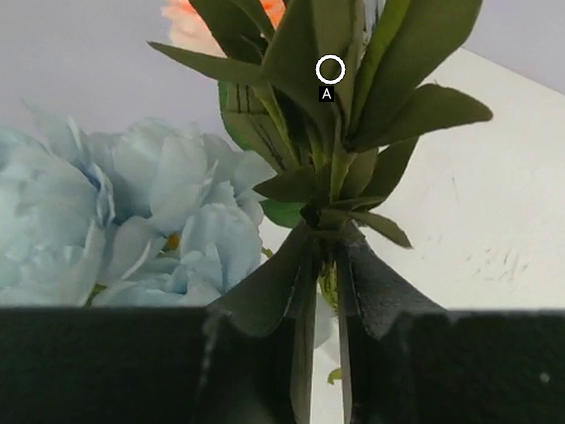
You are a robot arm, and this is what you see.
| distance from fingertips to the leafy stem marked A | 66mm |
